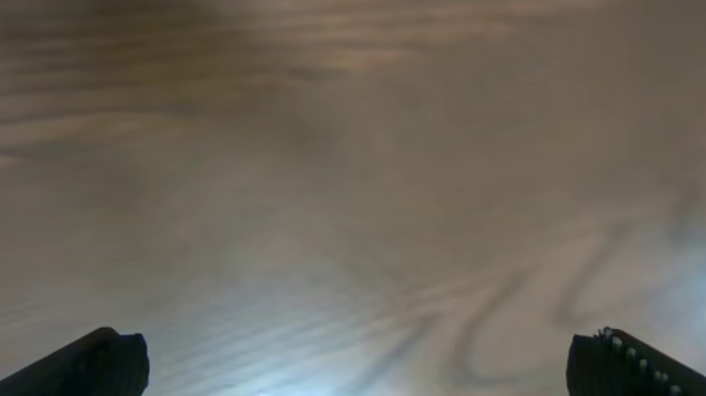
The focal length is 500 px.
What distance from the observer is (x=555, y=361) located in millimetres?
366

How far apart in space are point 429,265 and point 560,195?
0.128 metres

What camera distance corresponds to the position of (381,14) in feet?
1.174

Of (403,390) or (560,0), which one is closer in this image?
(403,390)

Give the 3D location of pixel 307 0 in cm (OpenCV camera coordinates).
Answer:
(-3.2, -13.7, 34.1)

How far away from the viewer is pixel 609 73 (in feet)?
1.373

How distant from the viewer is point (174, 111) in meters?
0.306

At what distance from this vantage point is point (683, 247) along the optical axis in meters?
0.421

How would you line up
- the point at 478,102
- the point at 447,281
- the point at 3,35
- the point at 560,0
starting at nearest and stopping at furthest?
the point at 3,35
the point at 447,281
the point at 478,102
the point at 560,0

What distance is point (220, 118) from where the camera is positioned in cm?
31.4

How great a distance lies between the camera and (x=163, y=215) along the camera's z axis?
0.975 feet

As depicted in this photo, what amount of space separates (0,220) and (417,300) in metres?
0.253

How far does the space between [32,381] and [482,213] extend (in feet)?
1.061

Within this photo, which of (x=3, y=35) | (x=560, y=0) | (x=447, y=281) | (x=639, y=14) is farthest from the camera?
(x=639, y=14)

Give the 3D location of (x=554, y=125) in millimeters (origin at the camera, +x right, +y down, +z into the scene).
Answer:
(162, -58, 394)

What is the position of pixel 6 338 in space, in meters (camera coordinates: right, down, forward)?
(-0.184, 0.075, 0.266)

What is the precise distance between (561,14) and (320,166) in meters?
0.253

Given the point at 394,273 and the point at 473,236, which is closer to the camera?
the point at 394,273

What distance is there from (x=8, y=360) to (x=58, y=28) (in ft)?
0.619

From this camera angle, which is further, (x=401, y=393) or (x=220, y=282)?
(x=401, y=393)

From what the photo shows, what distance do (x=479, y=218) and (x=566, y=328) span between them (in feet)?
0.357

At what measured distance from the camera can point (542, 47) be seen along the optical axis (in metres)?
0.399

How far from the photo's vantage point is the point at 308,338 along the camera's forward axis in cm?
31.5
